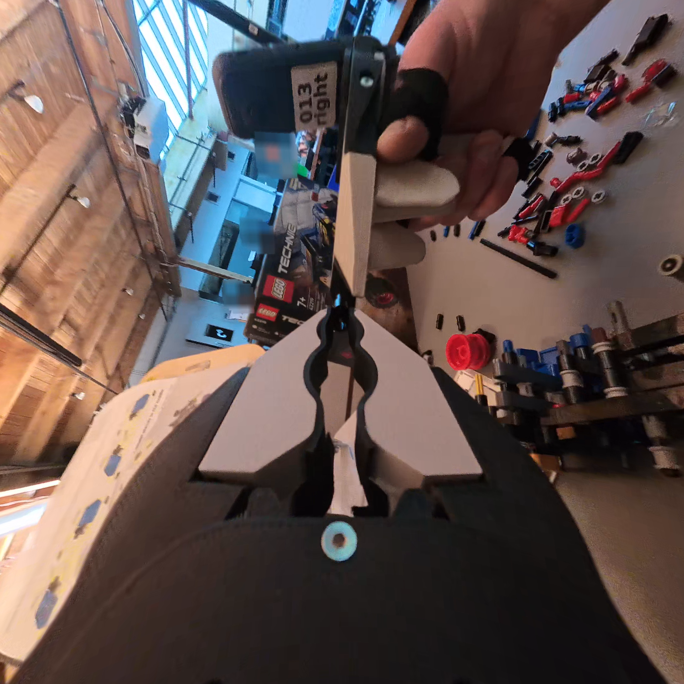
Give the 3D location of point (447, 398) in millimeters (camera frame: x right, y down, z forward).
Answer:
(30, 16, 83)

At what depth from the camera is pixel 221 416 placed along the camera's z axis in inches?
3.04

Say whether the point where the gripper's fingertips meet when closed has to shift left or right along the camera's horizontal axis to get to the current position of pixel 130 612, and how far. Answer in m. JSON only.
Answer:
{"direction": "left", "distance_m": 0.031}

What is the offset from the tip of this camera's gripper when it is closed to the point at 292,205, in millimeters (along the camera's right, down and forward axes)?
(-65, -166, 228)

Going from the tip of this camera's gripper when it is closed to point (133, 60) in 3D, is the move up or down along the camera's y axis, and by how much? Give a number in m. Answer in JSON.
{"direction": "up", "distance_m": 3.349}

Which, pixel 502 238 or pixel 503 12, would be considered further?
pixel 502 238

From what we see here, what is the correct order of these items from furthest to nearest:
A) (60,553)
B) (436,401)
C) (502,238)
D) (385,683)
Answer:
(60,553) → (502,238) → (436,401) → (385,683)

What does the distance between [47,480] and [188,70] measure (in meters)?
6.811

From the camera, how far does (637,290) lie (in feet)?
0.518

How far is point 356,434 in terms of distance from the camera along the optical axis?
3.04 inches

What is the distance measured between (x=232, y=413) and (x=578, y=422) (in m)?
0.142

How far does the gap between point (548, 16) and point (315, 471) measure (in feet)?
1.336

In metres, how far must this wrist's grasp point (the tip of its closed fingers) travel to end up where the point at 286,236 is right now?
0.229

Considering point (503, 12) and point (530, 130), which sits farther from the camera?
point (530, 130)

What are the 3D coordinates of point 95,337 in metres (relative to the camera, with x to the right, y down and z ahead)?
(-4.147, -0.069, 4.831)

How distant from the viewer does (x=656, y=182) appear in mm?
162

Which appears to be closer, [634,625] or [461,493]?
[461,493]

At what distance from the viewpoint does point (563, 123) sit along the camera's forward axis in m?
0.231

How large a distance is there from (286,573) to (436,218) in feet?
0.658

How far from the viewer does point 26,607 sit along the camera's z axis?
0.953ft

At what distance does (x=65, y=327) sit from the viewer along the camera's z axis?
4.311 metres

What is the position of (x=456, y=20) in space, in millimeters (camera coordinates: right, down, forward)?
(57, -160, 142)

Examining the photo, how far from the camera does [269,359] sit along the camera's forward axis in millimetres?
98

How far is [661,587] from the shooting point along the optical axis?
12.3cm

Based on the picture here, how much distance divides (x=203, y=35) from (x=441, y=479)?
294.92 inches

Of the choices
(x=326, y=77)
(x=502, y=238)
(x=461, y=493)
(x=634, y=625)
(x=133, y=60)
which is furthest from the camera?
(x=133, y=60)

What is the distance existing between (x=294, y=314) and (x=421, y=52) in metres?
0.210
